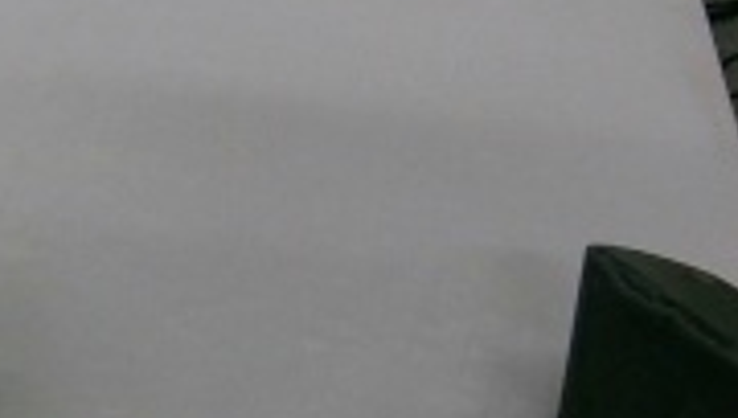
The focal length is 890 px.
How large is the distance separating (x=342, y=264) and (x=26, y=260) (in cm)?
5.6

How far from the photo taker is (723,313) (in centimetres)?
9.9

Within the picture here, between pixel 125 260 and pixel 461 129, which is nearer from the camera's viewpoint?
pixel 125 260

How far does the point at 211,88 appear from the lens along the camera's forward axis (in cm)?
17.4

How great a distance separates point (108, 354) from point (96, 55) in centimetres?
6.3

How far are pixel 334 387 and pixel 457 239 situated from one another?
0.122 ft

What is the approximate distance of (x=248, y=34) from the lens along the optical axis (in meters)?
0.183

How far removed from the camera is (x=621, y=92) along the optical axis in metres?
0.195

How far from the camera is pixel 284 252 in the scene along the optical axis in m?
0.160

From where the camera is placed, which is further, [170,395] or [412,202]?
[412,202]

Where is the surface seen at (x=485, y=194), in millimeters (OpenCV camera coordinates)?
(21, -3, 176)

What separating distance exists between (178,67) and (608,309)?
0.098 metres

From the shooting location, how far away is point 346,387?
15.1 centimetres

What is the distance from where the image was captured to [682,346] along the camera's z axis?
0.098 m

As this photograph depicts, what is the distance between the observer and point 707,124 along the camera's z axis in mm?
195

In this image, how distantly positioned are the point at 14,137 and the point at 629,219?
0.381 ft

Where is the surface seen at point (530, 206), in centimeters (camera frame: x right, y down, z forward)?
(2.9, 0.0, 17.6)

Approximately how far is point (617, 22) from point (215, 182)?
0.311 ft

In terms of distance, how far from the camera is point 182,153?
16.6 centimetres

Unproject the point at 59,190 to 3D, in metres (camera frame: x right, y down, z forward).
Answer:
(-0.056, -0.004, 0.156)

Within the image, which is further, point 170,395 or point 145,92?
point 145,92
